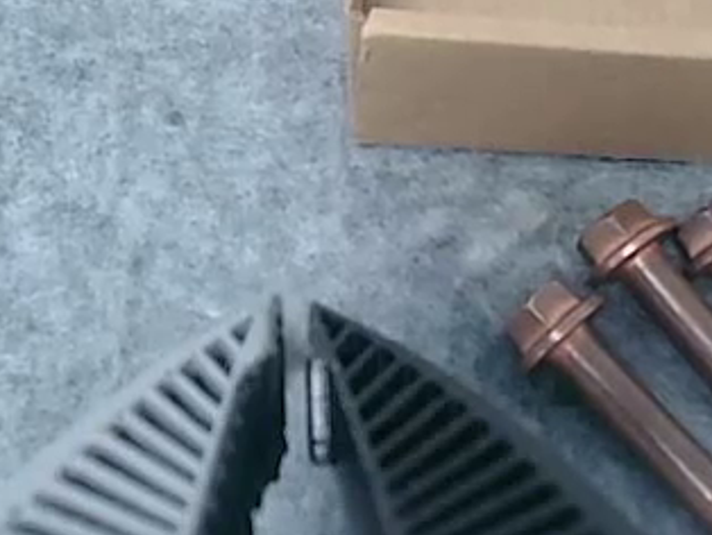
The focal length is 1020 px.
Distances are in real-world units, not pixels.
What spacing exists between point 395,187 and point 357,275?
0.067 feet

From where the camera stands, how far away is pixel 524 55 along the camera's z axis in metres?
0.168

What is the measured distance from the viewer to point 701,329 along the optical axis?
18.1 cm

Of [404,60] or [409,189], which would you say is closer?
[404,60]

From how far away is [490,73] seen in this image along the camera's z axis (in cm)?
17.4

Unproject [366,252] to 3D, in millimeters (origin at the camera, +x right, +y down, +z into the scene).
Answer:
(2, -3, 195)

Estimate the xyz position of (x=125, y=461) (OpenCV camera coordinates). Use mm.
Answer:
(-21, 18, 99)

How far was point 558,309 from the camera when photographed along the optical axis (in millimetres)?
178

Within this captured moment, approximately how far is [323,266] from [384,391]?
0.265 ft

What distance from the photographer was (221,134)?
0.672ft

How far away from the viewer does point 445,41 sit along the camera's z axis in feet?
0.544

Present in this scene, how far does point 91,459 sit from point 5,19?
0.475 ft

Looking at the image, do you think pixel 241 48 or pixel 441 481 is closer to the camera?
pixel 441 481

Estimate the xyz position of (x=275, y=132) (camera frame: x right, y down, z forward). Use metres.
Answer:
(-0.016, -0.027, 0.205)

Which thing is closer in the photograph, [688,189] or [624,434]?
[624,434]

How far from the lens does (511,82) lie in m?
0.177

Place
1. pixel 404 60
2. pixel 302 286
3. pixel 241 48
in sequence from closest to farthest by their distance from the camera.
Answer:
pixel 404 60 → pixel 302 286 → pixel 241 48

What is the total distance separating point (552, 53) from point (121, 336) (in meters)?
0.091

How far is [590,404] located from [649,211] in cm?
3.8

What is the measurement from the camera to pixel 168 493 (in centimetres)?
9.5

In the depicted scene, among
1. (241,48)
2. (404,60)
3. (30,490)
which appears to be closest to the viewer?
(30,490)

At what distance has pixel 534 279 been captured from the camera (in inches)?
7.61

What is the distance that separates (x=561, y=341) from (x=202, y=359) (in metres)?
0.081
